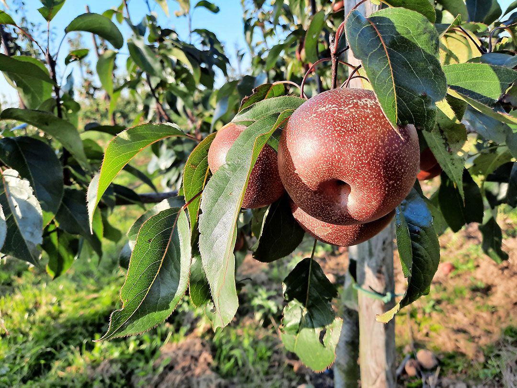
Is the breadth of the red pear located at 346,157 smaller than 30mm? Yes or no?
Answer: No
Report the depth value at the leaf with brown edge located at 154,275. Tell me briefly.
Answer: I'd estimate 319mm.
For a two-finger grasp, how wide is the leaf with brown edge located at 154,275? Tell me briefly.
Answer: Best guess: 42mm.
How far do you reckon the elongated pear leaf located at 228,212 is from the leaf with brown edge located at 154,275? Tell me briefly.
Answer: Estimated: 101mm.
